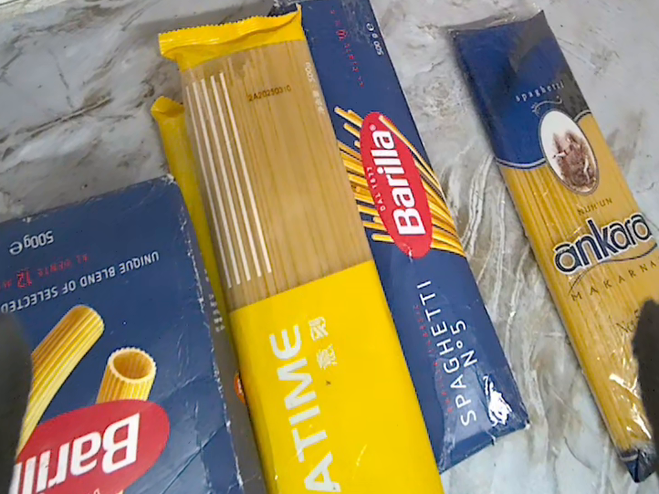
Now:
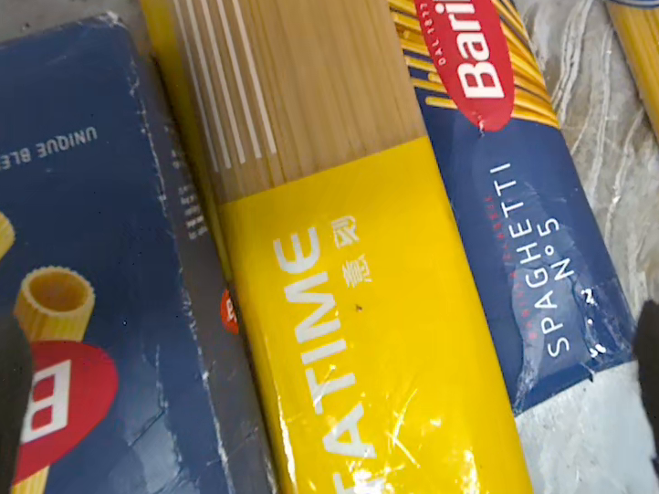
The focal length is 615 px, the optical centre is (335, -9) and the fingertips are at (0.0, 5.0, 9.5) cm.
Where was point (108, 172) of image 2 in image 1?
[165, 282]
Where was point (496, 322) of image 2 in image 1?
[423, 399]
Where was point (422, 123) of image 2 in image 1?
[369, 251]
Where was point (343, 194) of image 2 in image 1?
[316, 302]
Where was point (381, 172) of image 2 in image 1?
[341, 286]
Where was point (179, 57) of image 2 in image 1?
[203, 205]
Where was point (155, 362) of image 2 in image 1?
[195, 416]
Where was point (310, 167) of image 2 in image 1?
[293, 282]
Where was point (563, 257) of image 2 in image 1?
[469, 350]
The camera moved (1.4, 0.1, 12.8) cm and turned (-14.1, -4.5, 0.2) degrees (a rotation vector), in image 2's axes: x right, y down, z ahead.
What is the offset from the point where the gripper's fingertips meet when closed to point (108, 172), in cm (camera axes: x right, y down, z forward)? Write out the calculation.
Same point in image 1: (165, 282)
Lens distortion: small
Corrected for the turn = (165, 282) rotated by (14.1, 4.5, -0.2) degrees = (228, 110)
Shift in x = 228 - 108 = 120 px
Pixels from centre = 228 - 335 = -107 px
Depth = (focal length * move right - pixels from centre * move ahead) / shift = (615 * 1.4 - (-107) * 12.8) / 120 = (861 - (-1369.6)) / 120 = 2230.6 / 120 = 18.6 cm
Right of the camera ~ -6.9 cm
Down from the camera ~ 5.1 cm
From the fingertips = (right, down, depth) - fingertips = (-6.9, 5.1, 18.6) - (0.0, 5.0, 9.5) = (-6.9, 0.1, 9.1) cm
Between the fingers? no
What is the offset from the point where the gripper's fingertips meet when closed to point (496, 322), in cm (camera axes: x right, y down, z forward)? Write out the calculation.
Same point in image 1: (423, 399)
Lens distortion: small, but non-square pixels can throw off triangulation
Depth ~ 22.9 cm
Right of the camera ~ 6.0 cm
Down from the camera ~ 11.5 cm
From the fingertips = (right, down, depth) - fingertips = (6.0, 11.5, 22.9) - (0.0, 5.0, 9.5) = (6.0, 6.5, 13.4) cm
Between the fingers? no
